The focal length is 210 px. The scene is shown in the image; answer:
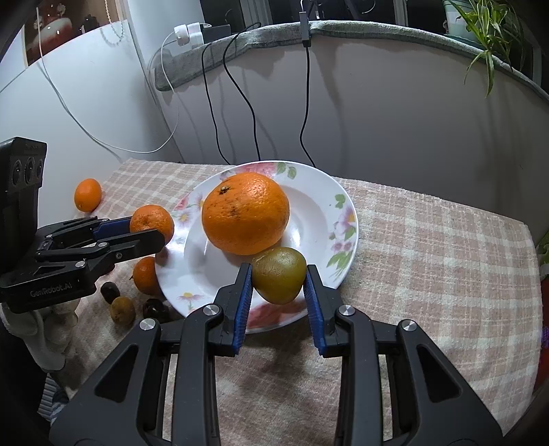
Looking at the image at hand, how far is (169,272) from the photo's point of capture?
15.7cm

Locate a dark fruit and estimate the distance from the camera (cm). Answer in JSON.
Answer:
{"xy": [111, 292], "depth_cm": 16.4}

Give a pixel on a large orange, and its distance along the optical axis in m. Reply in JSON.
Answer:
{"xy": [245, 213], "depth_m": 0.146}

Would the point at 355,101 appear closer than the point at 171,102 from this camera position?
Yes

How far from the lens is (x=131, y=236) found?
122 millimetres

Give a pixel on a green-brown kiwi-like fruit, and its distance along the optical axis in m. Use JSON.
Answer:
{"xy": [280, 274], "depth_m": 0.104}

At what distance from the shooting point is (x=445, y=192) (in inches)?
13.54

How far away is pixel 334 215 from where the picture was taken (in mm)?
172

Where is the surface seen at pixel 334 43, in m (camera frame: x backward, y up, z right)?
(-0.244, 0.278, 0.093)

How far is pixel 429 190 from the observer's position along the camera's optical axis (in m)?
0.36

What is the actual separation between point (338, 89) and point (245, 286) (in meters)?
0.35

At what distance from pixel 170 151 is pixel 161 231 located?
21.06 inches

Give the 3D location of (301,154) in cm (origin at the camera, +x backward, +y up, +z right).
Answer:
(-44.7, 13.7, 5.6)

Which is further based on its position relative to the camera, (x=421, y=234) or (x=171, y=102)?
(x=171, y=102)

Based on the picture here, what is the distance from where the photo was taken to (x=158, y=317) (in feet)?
0.47

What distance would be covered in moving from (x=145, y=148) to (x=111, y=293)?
46.9cm

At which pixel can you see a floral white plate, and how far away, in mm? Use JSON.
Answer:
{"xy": [318, 205], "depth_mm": 190}

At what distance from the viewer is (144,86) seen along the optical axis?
16.39 inches

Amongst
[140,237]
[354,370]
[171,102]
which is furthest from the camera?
[171,102]

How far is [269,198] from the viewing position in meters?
0.15

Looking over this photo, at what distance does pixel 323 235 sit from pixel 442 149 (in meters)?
0.33
